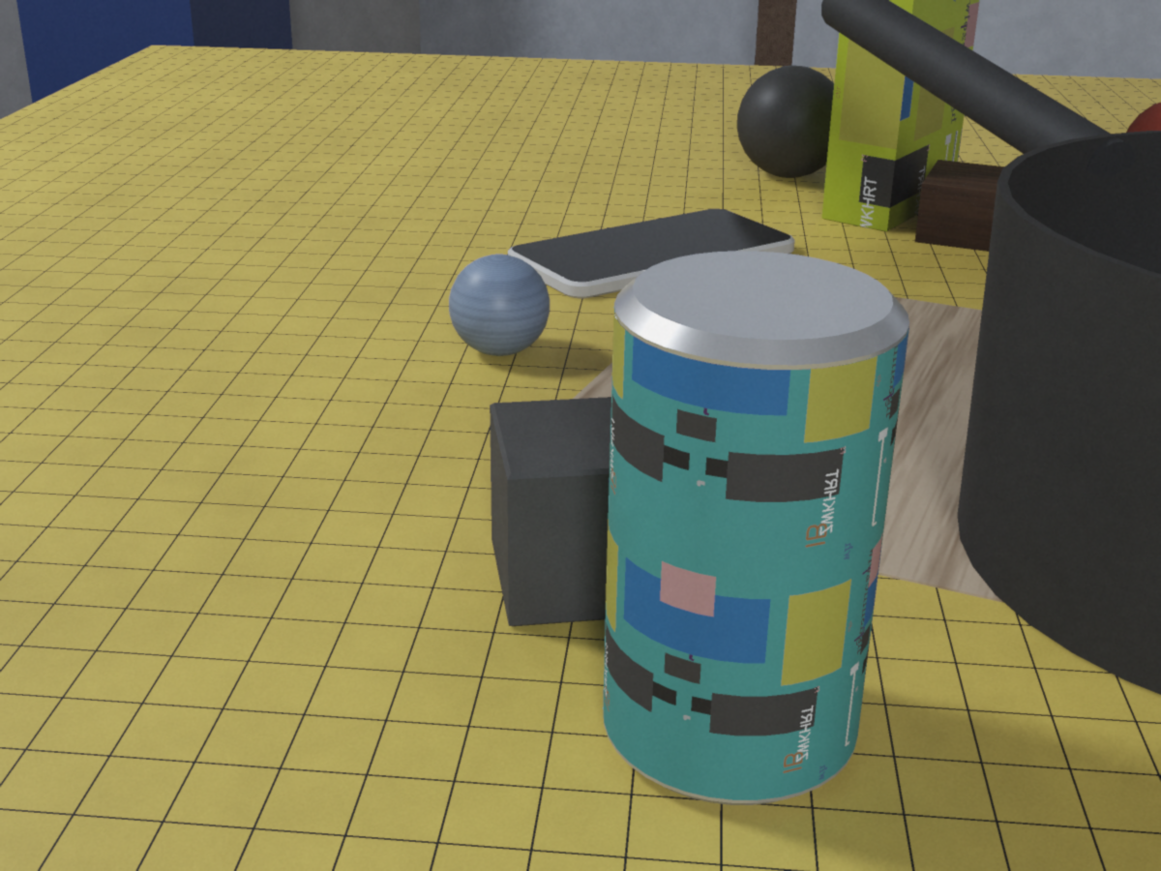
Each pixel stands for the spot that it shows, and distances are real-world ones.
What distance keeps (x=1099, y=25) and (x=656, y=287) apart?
8.911 ft

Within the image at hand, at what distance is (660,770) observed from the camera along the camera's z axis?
1.110 ft

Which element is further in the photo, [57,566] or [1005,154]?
[1005,154]

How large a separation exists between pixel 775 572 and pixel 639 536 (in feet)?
0.11

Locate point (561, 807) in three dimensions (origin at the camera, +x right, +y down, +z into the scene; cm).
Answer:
(-0.5, 9.0, 33.8)

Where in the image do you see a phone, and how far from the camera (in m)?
[642,248], 0.704 m

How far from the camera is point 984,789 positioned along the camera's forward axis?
1.137 ft

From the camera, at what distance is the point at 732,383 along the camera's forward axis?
28.8 cm

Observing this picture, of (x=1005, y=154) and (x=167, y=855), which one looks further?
(x=1005, y=154)

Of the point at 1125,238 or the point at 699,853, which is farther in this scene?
the point at 1125,238

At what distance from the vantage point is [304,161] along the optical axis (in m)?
0.88

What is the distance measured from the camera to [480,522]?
0.47 m

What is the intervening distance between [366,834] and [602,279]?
37.8 cm

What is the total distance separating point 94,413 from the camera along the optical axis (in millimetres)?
536

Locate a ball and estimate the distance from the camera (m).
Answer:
(787, 121), 0.817 m

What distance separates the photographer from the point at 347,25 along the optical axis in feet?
11.68

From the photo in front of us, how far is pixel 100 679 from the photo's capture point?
38.2 cm

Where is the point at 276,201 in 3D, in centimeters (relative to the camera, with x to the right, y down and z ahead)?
(-17.4, -13.4, 79.6)

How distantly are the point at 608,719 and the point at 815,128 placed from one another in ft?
1.79
